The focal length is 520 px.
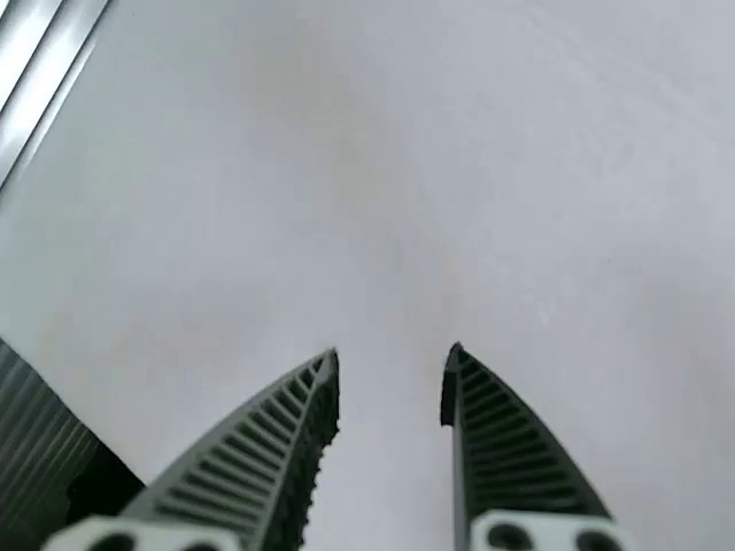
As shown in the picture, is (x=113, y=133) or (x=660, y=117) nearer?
(x=660, y=117)

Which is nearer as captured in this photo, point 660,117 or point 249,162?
point 660,117

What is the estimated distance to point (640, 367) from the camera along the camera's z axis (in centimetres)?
21.3

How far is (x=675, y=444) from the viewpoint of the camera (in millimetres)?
210

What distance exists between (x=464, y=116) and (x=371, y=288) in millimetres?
87

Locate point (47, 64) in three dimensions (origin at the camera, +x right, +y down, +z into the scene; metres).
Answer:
(-0.166, -0.109, 0.269)

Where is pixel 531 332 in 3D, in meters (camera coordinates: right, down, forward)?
(0.070, 0.024, 0.222)

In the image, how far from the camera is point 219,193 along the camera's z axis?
0.842 ft

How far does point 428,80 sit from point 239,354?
0.157 meters

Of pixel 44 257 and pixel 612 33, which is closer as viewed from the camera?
pixel 612 33

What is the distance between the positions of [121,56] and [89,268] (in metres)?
0.111

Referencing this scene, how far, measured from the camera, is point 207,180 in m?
0.258

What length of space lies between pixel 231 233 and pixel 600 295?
17.1 cm

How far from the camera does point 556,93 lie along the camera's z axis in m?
0.219

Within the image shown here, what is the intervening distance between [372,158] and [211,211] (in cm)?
8.5

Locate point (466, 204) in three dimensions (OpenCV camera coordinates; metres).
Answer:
(0.044, -0.031, 0.228)

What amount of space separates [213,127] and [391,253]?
0.109 meters

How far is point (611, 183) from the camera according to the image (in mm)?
214

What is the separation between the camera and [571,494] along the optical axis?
85 millimetres

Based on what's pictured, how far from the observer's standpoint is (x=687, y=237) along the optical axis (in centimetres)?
20.8

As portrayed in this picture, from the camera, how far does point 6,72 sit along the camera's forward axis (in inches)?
10.48
